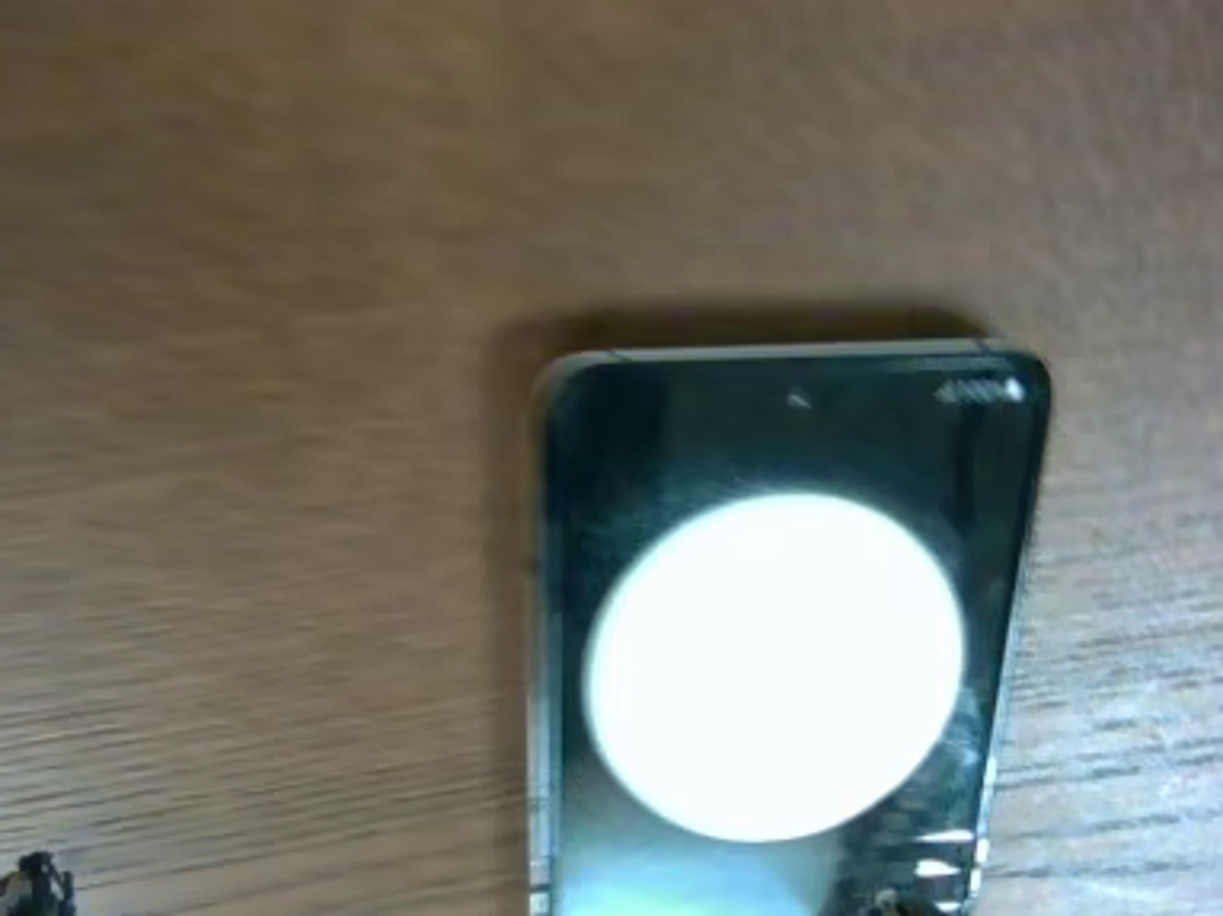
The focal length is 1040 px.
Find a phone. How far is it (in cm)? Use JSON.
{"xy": [787, 483], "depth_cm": 14.2}
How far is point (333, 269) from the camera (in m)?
0.138
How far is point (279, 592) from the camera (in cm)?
15.2
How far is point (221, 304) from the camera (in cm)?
13.9
